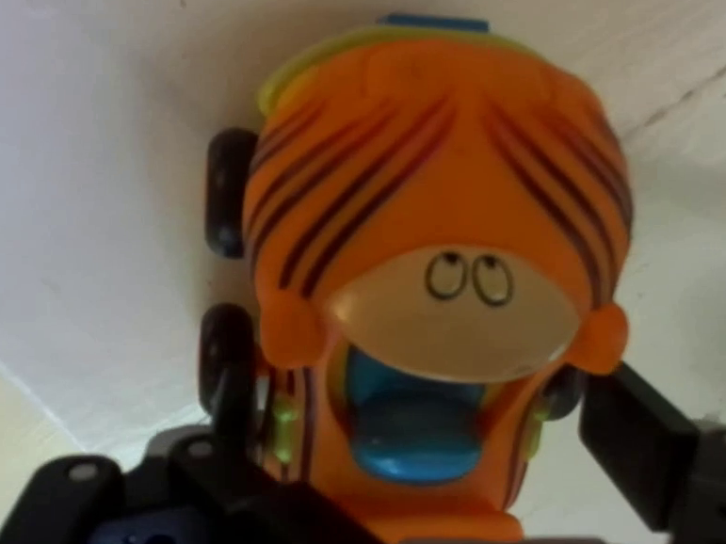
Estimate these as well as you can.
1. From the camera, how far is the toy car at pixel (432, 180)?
0.119 m
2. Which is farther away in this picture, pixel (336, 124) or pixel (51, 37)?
pixel (51, 37)
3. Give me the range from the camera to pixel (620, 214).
0.129 m
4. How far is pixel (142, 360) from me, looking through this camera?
0.182 m
